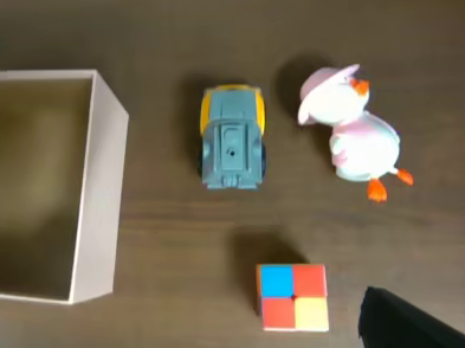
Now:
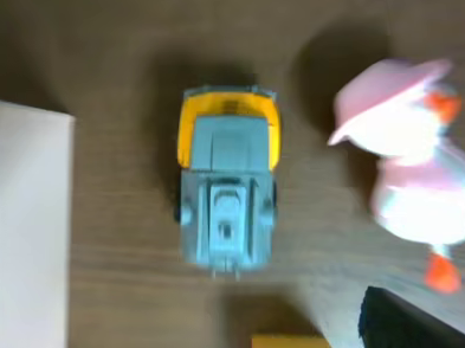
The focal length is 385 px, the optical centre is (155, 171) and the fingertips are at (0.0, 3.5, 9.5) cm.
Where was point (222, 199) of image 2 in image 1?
[228, 132]
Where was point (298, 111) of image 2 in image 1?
[278, 108]
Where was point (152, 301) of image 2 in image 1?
[179, 241]
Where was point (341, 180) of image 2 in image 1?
[309, 152]
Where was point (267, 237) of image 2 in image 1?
[259, 163]
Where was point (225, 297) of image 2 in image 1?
[233, 236]
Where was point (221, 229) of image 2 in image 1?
[229, 151]
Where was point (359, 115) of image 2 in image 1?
[310, 92]
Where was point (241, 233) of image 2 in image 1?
[241, 153]
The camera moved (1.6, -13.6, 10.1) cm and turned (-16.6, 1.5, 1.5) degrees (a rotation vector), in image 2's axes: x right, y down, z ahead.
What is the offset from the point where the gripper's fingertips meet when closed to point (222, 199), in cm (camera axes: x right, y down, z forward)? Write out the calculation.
In image 1: (228, 132)
Lens distortion: small
Without the rotation = (228, 132) rotated by (16.6, -1.5, -1.5) degrees = (220, 11)
Shift in y = 11 − 199 = -188 px
Pixels from centre = 11 − 171 = -160 px
Depth = (focal length × move down − pixels from centre × move ahead) / shift = (385 × (-13.6) − (-160) × 10.1) / (-188) = (-5236 − (-1616)) / (-188) = -3620 / (-188) = 19.3 cm
Right of the camera = (x − centre x) × depth / focal length = (222 − 155) × 19.3 / 385 = 3.4 cm
Down from the camera = (y − centre y) × depth / focal length = (199 − 171) × 19.3 / 385 = 1.4 cm
Offset = (right, down, depth) − fingertips = (3.4, 1.4, 19.3) − (0.0, 3.5, 9.5) = (3.4, -2.1, 9.8) cm
Between the fingers? no
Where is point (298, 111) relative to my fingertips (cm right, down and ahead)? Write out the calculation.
In image 1: (278, 108)
Lens distortion: small
Without the rotation = (278, 108) rotated by (16.6, -1.5, -1.5) degrees = (275, -18)
Shift in y = -18 − 111 = -129 px
Pixels from centre = -18 − 171 = -189 px
Depth = (focal length × move down − pixels from centre × move ahead) / shift = (385 × (-13.6) − (-189) × 10.1) / (-129) = (-5236 − (-1908.9)) / (-129) = -3327.1 / (-129) = 25.8 cm
Right of the camera = (x − centre x) × depth / focal length = (298 − 155) × 25.8 / 385 = 9.6 cm
Down from the camera = (y − centre y) × depth / focal length = (111 − 171) × 25.8 / 385 = -4.0 cm
Offset = (right, down, depth) − fingertips = (9.6, -4.0, 25.8) − (0.0, 3.5, 9.5) = (9.6, -7.5, 16.3) cm
Between the fingers? no
